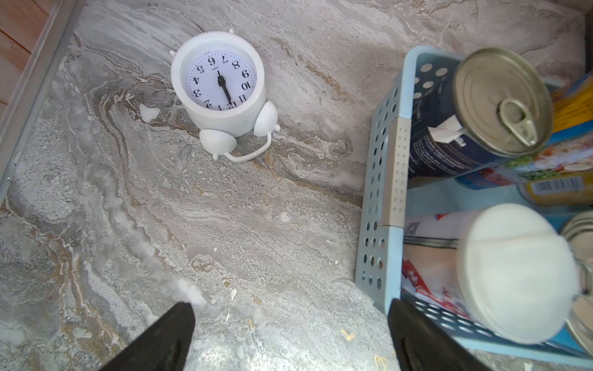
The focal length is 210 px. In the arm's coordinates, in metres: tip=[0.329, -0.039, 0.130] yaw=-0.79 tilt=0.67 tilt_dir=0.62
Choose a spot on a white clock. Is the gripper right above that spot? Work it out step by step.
White clock: pixel (217, 66)
Where the gripper would land: (277, 266)
Error right in the image: about -0.063 m
Error up in the image: about 0.185 m
Image right, in the arm's axes = (cos(yaw), sin(yaw)) = (cos(-0.79), sin(-0.79)) = (0.704, -0.710)
Image up, in the arm's axes = (-sin(yaw), cos(yaw)) = (0.710, 0.704)
Move = error right * image right + error up * image up = -0.063 * (0.704, -0.710) + 0.185 * (0.710, 0.704) = (0.087, 0.175) m
Goal = tip + move = (0.329, -0.039) + (0.087, 0.175) = (0.416, 0.136) m
Length of the move = sqrt(0.087^2 + 0.175^2) = 0.195 m
Lined up (within 0.02 m)? 0.195 >= 0.02, so no
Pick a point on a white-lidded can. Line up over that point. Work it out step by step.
White-lidded can: pixel (489, 264)
Where the gripper would land: (277, 266)
Error right in the image: about 0.101 m
Error up in the image: about 0.015 m
Image right, in the arm's axes = (cos(yaw), sin(yaw)) = (cos(-0.79), sin(-0.79)) = (0.704, -0.710)
Image up, in the arm's axes = (-sin(yaw), cos(yaw)) = (0.710, 0.704)
Move = error right * image right + error up * image up = 0.101 * (0.704, -0.710) + 0.015 * (0.710, 0.704) = (0.082, -0.061) m
Goal = tip + move = (0.329, -0.039) + (0.082, -0.061) = (0.411, -0.100) m
Length of the move = sqrt(0.082^2 + (-0.061)^2) = 0.102 m
Lined up to begin with (within 0.02 m)? 0.102 >= 0.02, so no
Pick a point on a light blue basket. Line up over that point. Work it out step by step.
Light blue basket: pixel (390, 202)
Where the gripper would land: (277, 266)
Error right in the image: about 0.075 m
Error up in the image: about 0.051 m
Image right, in the arm's axes = (cos(yaw), sin(yaw)) = (cos(-0.79), sin(-0.79)) = (0.704, -0.710)
Image up, in the arm's axes = (-sin(yaw), cos(yaw)) = (0.710, 0.704)
Move = error right * image right + error up * image up = 0.075 * (0.704, -0.710) + 0.051 * (0.710, 0.704) = (0.089, -0.017) m
Goal = tip + move = (0.329, -0.039) + (0.089, -0.017) = (0.418, -0.056) m
Length of the move = sqrt(0.089^2 + (-0.017)^2) = 0.091 m
Lined up to begin with (within 0.02 m)? 0.091 >= 0.02, so no
